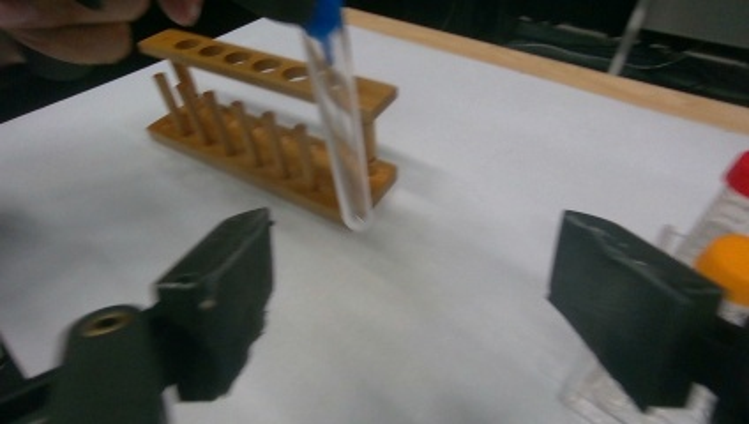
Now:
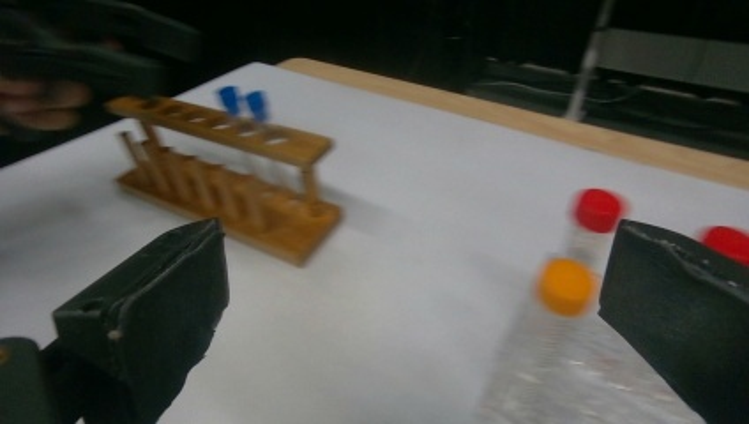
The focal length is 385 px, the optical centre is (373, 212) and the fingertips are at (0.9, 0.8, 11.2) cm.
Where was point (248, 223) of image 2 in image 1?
[295, 181]
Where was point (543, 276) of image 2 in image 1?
[705, 252]
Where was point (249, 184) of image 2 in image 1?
[298, 137]
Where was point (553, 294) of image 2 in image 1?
[733, 275]
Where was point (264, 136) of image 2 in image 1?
[318, 83]
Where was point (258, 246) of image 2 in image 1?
[307, 205]
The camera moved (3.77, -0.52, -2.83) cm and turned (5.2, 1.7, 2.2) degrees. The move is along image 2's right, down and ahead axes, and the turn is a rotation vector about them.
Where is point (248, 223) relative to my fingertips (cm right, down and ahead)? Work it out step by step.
Same point in image 1: (295, 181)
Lens distortion: small
With the camera's turn undone = (295, 181) rotated by (-5.2, -1.7, -2.2) degrees = (283, 219)
Shift in x = 283 - 248 = 35 px
Pixels from centre = 283 - 373 = -90 px
Depth = (focal length * move right - pixels from centre * move ahead) / shift = (385 * 3.77 - (-90) * (-2.83)) / 35 = (1451.45 - 254.7) / 35 = 1196.75 / 35 = 34.2 cm
Right of the camera = (x - centre x) * depth / focal length = (248 - 373) * 34.2 / 385 = -11.1 cm
Down from the camera = (y - centre y) * depth / focal length = (223 - 212) * 34.2 / 385 = 1.0 cm
From the fingertips = (right, down, depth) - fingertips = (-11.1, 1.0, 34.2) - (0.9, 0.8, 11.2) = (-12.0, 0.2, 23.0) cm
Between the fingers? no
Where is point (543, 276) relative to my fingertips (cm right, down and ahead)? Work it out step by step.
Same point in image 1: (705, 252)
Lens distortion: small
With the camera's turn undone = (705, 252) rotated by (-5.2, -1.7, -2.2) degrees = (691, 274)
Shift in x = 691 - 543 = 148 px
Pixels from centre = 691 - 373 = 318 px
Depth = (focal length * move right - pixels from centre * move ahead) / shift = (385 * 3.77 - 318 * (-2.83)) / 148 = (1451.45 - (-899.94)) / 148 = 2351.39 / 148 = 15.9 cm
Right of the camera = (x - centre x) * depth / focal length = (543 - 373) * 15.9 / 385 = 7.0 cm
Down from the camera = (y - centre y) * depth / focal length = (276 - 212) * 15.9 / 385 = 2.6 cm
From the fingertips = (right, down, depth) - fingertips = (7.0, 2.6, 15.9) - (0.9, 0.8, 11.2) = (6.1, 1.8, 4.7) cm
Between the fingers? no
